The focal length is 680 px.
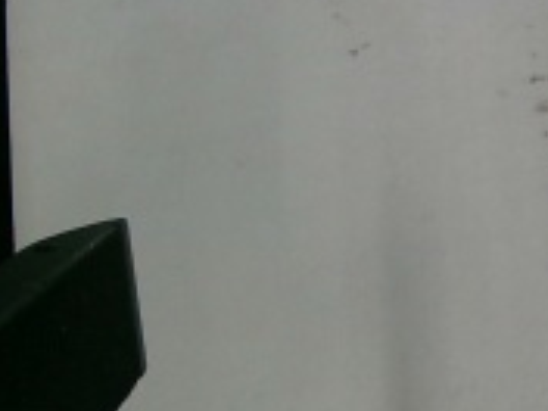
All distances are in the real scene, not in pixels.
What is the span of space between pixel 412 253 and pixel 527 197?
4.4cm

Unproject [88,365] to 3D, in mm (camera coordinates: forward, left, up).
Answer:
(87, 22, -19)

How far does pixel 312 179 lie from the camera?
232 mm

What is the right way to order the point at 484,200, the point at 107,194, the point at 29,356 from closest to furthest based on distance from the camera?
1. the point at 29,356
2. the point at 484,200
3. the point at 107,194

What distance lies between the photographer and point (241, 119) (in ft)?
0.79

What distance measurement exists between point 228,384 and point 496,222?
0.337 feet

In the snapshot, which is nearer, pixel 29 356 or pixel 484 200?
pixel 29 356

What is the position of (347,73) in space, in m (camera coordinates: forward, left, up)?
(0.236, -0.026, 0.046)

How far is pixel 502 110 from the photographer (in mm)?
224

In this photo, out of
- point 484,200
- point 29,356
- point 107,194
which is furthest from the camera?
point 107,194

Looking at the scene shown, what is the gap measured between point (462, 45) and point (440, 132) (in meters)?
0.03

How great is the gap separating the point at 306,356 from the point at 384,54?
10.7 centimetres

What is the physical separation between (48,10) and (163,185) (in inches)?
3.02

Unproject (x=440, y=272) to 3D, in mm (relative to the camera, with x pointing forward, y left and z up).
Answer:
(220, -55, -22)

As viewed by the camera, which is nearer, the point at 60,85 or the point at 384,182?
the point at 384,182

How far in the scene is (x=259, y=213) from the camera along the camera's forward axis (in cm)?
23.3

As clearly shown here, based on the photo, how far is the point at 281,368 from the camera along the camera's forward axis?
224 mm

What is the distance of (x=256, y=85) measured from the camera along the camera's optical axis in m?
0.24

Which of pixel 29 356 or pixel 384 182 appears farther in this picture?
pixel 384 182

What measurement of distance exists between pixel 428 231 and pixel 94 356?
0.503 ft

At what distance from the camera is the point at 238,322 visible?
0.23 meters

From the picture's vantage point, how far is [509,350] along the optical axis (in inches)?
8.34

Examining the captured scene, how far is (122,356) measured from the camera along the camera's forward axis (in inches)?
3.71
